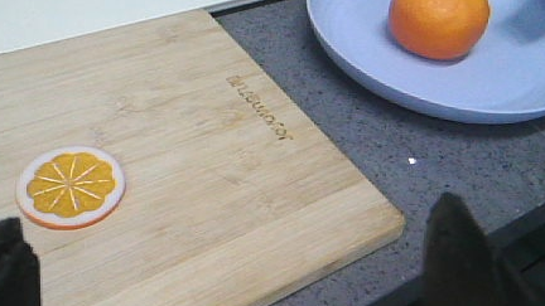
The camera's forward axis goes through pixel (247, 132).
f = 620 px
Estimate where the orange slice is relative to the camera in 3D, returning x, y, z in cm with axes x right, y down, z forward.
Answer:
(-9.6, 3.1, 33.8)
